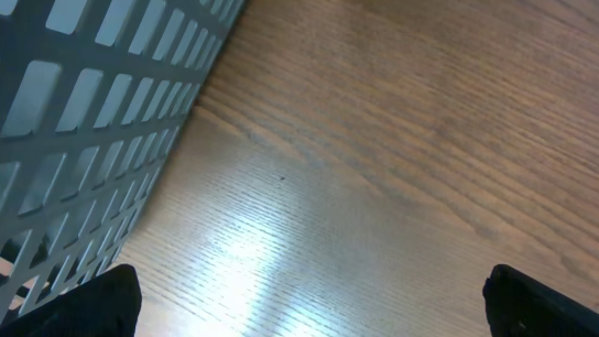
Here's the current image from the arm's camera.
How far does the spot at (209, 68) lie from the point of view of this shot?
31 centimetres, roughly.
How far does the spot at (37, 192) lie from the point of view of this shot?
14 centimetres, roughly.
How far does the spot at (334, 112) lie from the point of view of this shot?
31 centimetres, roughly.
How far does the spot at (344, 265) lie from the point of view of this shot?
33 centimetres, roughly.
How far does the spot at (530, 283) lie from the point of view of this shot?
8 centimetres, roughly.
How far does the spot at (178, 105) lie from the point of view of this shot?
27 centimetres, roughly.
